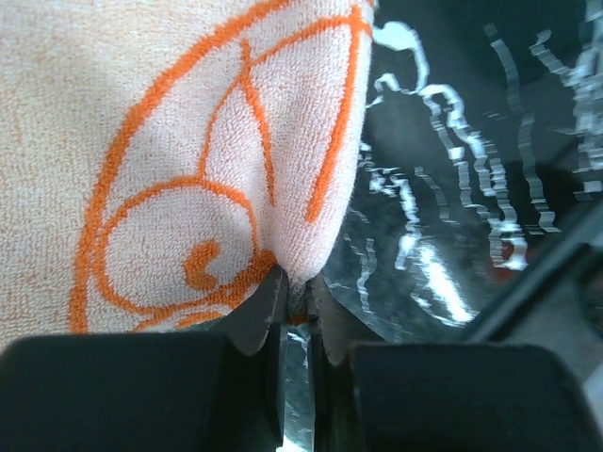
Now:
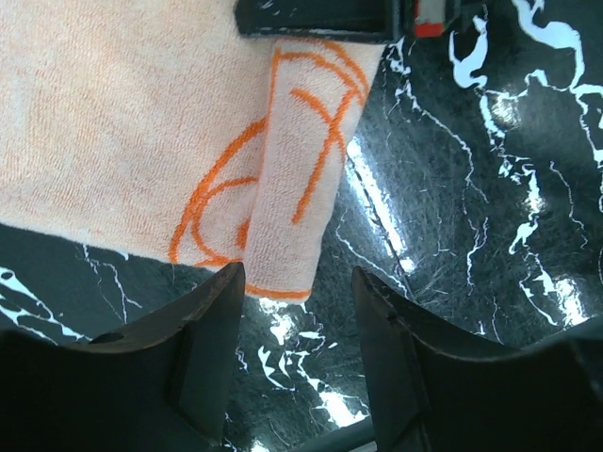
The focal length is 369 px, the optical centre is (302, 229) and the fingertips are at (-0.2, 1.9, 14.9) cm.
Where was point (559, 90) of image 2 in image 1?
[408, 94]
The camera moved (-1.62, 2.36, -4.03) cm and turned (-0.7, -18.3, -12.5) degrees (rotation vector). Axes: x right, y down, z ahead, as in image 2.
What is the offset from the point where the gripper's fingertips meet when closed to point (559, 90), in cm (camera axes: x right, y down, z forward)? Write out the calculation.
Match in image 1: (408, 94)
Lens distortion: small
Without the rotation = (408, 94) rotated by (0.7, 18.3, 12.5) degrees = (589, 110)
Disparity in x = 589 - 559 = 30 px
Pixels from centre = 589 - 302 = 287 px
Depth = (focal length * move right - pixels from centre * move ahead) / disparity = (369 * (-1.62) - 287 * (-4.03)) / 30 = (-597.78 - (-1156.61)) / 30 = 558.83 / 30 = 18.6 cm
Right of the camera ≈ 13.1 cm
Down from the camera ≈ -7.1 cm
Offset = (right, down, depth) - fingertips = (13.1, -7.1, 18.6) - (-0.2, 1.9, 14.9) = (13.3, -9.0, 3.7) cm
Between the fingers? no
